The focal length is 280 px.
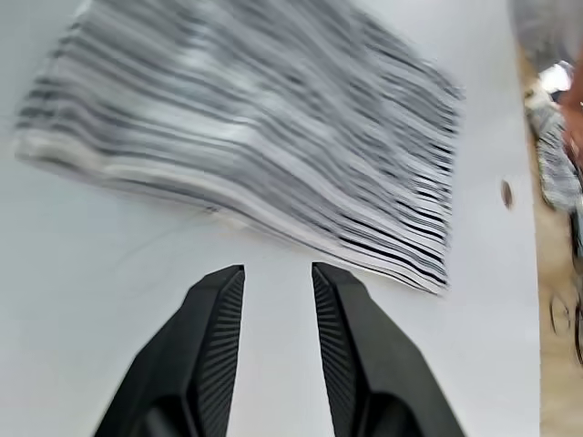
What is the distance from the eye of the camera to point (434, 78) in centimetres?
29.1

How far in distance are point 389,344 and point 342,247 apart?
5.25 inches

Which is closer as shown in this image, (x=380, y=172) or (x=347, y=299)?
(x=347, y=299)

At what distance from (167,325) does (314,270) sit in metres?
0.049

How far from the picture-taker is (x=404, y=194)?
0.788 feet

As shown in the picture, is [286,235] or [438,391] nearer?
[438,391]

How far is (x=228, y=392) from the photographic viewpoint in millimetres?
72

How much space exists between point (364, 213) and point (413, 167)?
0.084m

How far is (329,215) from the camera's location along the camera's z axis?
188mm

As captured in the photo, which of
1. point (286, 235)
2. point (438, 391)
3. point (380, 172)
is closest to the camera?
point (438, 391)

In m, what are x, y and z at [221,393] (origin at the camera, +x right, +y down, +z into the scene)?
(-0.016, 0.038, 0.067)

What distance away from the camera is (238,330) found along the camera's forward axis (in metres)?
0.085

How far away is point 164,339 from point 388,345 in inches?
1.95

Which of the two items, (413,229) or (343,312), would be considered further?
(413,229)

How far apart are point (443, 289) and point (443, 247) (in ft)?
0.131

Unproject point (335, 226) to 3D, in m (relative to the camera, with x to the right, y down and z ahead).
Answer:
(0.032, -0.009, 0.190)

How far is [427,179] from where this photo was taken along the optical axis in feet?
0.860

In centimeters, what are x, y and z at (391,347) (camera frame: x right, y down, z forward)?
(2.2, 2.4, 6.1)

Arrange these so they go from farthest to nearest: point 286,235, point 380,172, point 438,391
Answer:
point 380,172, point 286,235, point 438,391

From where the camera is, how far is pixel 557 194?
557mm

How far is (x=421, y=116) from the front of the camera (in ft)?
0.887

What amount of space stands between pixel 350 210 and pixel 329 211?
0.021m

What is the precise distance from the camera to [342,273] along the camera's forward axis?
84mm
